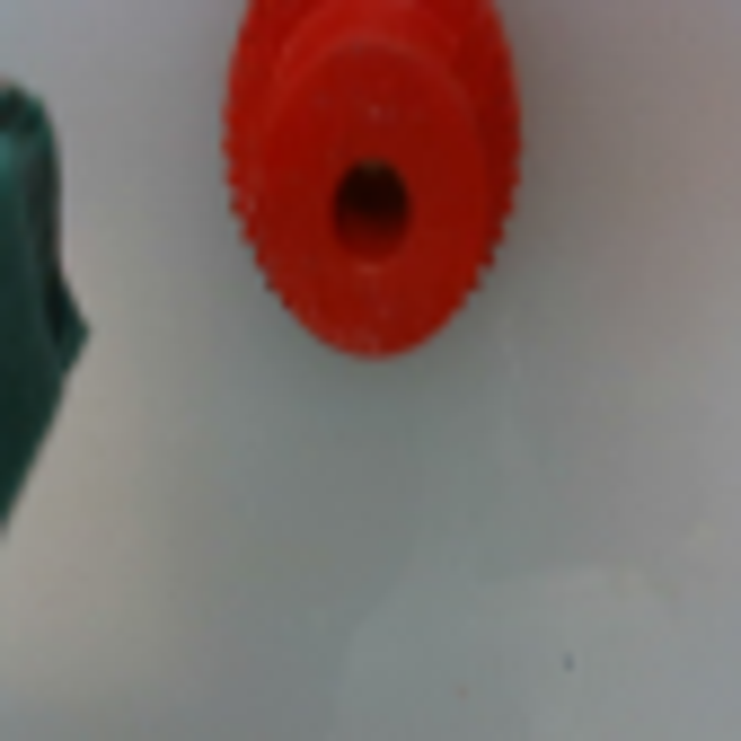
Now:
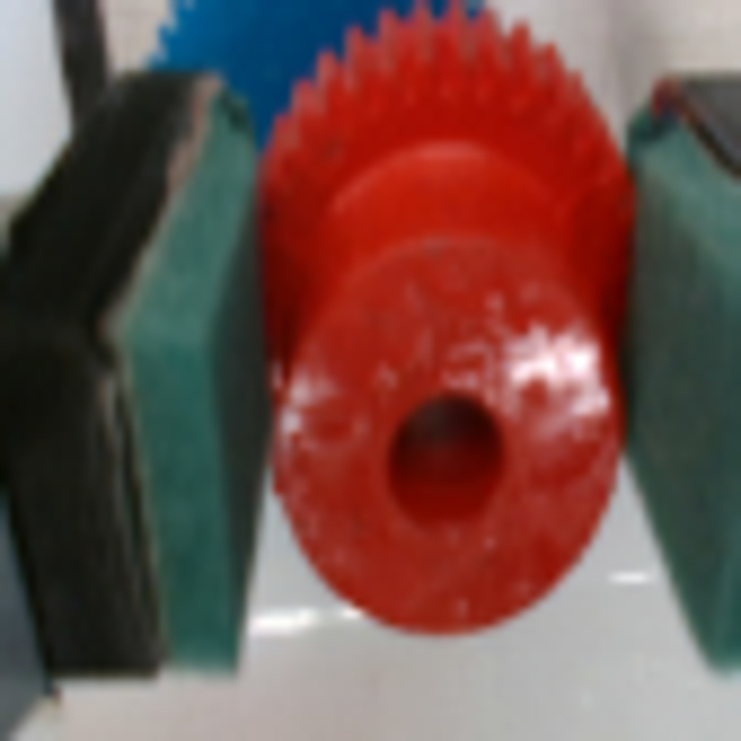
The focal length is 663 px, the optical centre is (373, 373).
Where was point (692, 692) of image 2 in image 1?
out of view
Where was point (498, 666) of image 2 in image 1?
out of view
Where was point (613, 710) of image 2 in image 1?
out of view
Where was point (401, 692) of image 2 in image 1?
out of view
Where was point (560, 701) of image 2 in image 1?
out of view
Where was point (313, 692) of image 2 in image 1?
out of view
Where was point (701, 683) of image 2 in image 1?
out of view
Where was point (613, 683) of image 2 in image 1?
out of view
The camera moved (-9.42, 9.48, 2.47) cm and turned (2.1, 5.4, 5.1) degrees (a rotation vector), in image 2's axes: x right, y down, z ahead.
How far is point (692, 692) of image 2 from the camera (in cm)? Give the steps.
Same point in image 1: out of view, so can't triangulate
Depth ~ 35.5 cm
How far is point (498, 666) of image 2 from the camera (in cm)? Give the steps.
Same point in image 1: out of view, so can't triangulate
Depth ~ 34.3 cm
